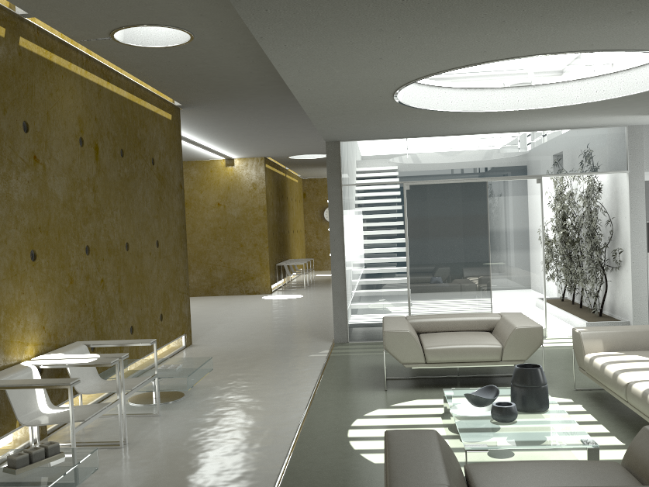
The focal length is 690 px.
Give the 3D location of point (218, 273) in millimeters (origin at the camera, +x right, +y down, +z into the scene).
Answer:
(-2571, 723, 16631)

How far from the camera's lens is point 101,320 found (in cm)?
663

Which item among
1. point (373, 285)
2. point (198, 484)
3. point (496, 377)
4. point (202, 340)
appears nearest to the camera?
point (198, 484)

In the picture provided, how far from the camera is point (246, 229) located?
16545 millimetres

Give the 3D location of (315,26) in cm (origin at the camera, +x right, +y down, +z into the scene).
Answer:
(-5, -122, 389)

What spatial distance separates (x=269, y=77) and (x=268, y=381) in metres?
3.42

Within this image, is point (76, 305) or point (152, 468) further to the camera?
point (76, 305)

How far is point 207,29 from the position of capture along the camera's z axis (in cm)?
589

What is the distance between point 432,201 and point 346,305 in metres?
1.79

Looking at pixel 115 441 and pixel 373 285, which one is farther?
pixel 373 285

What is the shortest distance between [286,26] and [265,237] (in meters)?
12.8

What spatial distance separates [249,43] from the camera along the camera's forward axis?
6.41m

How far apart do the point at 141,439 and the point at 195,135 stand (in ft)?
25.8

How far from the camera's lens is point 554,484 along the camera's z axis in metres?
2.93

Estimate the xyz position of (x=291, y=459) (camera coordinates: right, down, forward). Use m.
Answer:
(-0.22, 1.47, 4.67)

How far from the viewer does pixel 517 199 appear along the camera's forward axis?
8964 millimetres

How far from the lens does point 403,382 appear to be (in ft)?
22.2

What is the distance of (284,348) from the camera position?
29.5 ft

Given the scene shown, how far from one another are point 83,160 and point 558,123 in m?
5.53

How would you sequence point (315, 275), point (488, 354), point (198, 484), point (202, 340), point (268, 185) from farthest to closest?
1. point (315, 275)
2. point (268, 185)
3. point (202, 340)
4. point (488, 354)
5. point (198, 484)

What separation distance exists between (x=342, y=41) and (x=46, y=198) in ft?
9.54

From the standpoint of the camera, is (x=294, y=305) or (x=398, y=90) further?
(x=294, y=305)

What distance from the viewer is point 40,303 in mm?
5459
